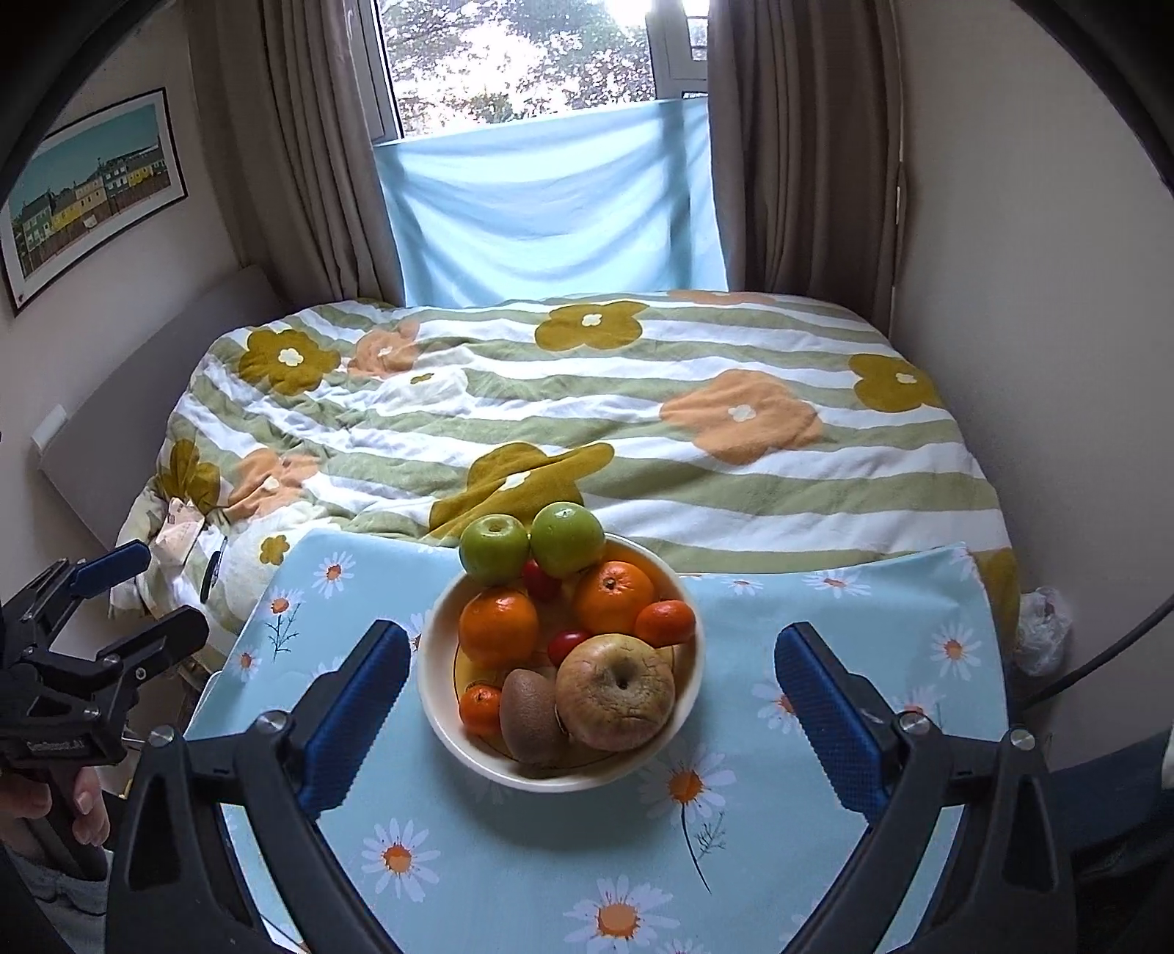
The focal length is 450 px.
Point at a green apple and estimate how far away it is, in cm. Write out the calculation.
Position in the image: (564, 534)
Opposite edges: (532, 553), (598, 520)
Span in the image = √((598 − 532)² + (553 − 520)²) = 74 px
Physical span ≈ 5.2 cm
Depth = focal length × physical span / span in the image = 450 × 5.2 / 74 = 31.6 cm
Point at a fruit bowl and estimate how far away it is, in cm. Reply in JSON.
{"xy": [442, 667], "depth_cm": 30.6}
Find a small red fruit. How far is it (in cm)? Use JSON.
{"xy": [544, 588], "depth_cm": 33.9}
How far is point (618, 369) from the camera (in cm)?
90.4
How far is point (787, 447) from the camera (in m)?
0.69
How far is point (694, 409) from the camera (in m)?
0.79
